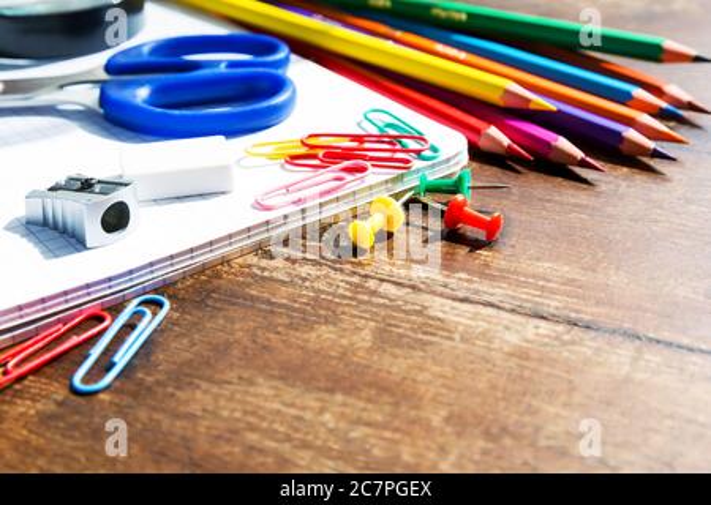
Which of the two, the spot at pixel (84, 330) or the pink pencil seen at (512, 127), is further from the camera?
The pink pencil seen at (512, 127)
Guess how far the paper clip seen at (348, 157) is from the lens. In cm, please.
About 37.3 cm
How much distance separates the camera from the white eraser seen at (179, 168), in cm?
About 34.9 cm
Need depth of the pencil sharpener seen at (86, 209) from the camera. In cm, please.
About 32.9 cm
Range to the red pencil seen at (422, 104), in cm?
About 40.9 cm
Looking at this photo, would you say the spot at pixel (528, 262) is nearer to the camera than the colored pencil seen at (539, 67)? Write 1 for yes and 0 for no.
1
